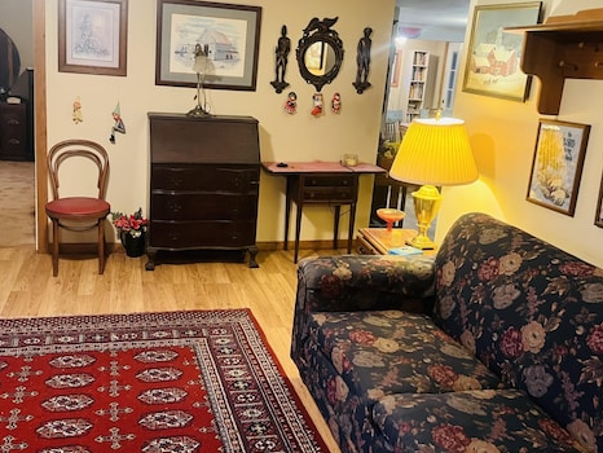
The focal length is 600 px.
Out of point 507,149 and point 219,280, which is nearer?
point 507,149

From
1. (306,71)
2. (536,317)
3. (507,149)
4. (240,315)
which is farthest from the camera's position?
(306,71)

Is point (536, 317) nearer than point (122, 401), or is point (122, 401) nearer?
point (536, 317)

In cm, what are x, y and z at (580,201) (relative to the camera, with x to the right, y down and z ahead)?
(110, -10, 245)

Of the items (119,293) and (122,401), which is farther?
(119,293)

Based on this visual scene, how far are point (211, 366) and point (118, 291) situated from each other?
109cm

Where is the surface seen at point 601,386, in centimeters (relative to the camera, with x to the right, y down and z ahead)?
(86, 46, 181)

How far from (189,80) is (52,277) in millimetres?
1642

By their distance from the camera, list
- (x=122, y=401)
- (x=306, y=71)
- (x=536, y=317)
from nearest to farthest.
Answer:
(x=536, y=317), (x=122, y=401), (x=306, y=71)

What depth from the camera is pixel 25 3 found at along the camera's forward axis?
23.6ft

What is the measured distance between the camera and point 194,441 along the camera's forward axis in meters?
2.29

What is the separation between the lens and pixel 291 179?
14.6 ft

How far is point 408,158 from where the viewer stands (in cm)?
291

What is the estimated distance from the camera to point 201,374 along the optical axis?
9.06 feet

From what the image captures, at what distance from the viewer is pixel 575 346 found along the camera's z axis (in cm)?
193

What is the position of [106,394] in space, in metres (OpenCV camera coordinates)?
(-0.83, 0.72, 2.53)

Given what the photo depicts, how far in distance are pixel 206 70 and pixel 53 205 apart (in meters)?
1.41

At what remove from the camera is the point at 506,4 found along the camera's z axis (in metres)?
2.96

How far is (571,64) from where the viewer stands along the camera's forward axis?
248 cm

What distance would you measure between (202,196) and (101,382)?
64.2 inches

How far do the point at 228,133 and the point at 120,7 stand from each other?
112 cm

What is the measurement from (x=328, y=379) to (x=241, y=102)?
8.32ft

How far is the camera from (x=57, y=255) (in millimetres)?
3745
